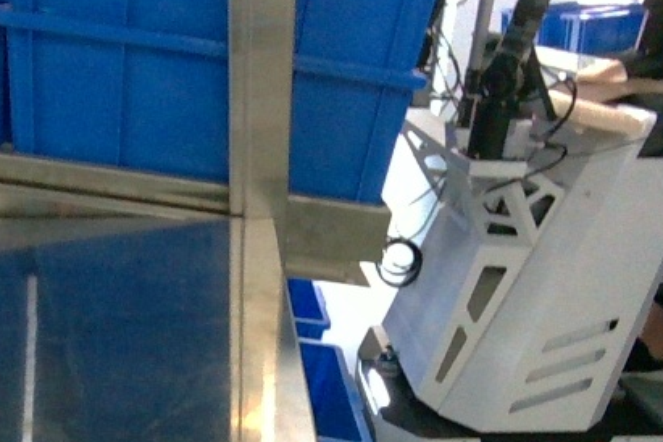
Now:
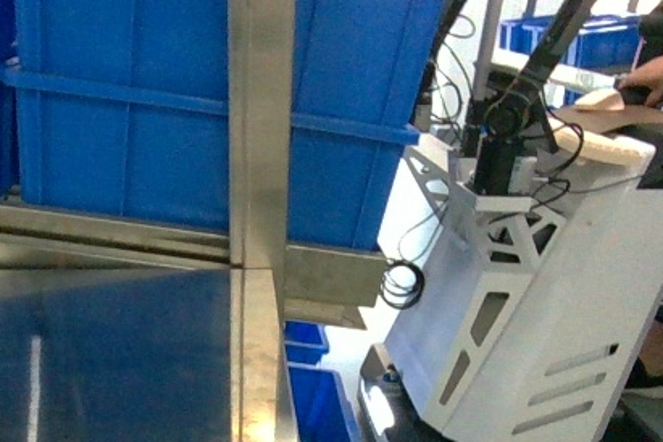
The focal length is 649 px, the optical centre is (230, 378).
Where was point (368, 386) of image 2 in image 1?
[365, 367]
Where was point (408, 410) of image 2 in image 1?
[405, 389]
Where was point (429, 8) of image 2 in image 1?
out of view
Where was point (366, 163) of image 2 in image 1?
[371, 110]
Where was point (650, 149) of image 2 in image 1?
[651, 117]
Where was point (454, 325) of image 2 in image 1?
[451, 301]
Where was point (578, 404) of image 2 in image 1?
[576, 381]
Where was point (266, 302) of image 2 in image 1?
[268, 248]
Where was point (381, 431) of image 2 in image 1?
[377, 411]
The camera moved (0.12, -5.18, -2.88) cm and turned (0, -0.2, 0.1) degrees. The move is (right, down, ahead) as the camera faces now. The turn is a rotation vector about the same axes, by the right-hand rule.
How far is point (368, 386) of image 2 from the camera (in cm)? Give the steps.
In image 1: (365, 367)
Lens distortion: small
Corrected for the turn = (365, 367) rotated by (0, 0.2, -0.1) degrees = (367, 367)
Disparity in y = 367 - 386 = -19 px
Pixels from centre = 367 - 378 = -11 px
Depth = (focal length * move down - pixels from centre * move ahead) / disparity = (649 * (-5.18) - (-11) * (-2.88)) / (-19) = (-3361.82 - 31.68) / (-19) = -3393.5 / (-19) = 178.6 cm
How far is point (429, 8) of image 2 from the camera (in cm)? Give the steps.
In image 1: out of view, so can't triangulate
Estimated depth ≈ 68.6 cm
